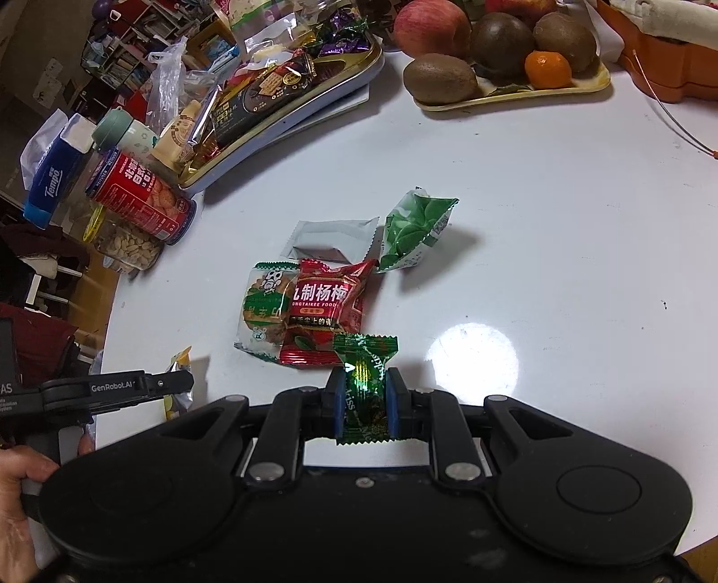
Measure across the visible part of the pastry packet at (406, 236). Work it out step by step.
Actual span: about 5.3 cm
Endpoints: (387, 270), (430, 197)
Apparent span = sqrt((430 - 387)^2 + (270 - 197)^2) = 85 px
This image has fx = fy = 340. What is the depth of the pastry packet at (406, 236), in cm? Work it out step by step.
Depth = focal length * actual span / apparent span = 340 * 5.3 / 85 = 21.2 cm
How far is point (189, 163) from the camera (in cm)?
35.7
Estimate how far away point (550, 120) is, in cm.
21.4
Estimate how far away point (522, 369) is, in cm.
17.0
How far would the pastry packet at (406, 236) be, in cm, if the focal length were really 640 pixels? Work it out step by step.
Depth = focal length * actual span / apparent span = 640 * 5.3 / 85 = 39.9 cm
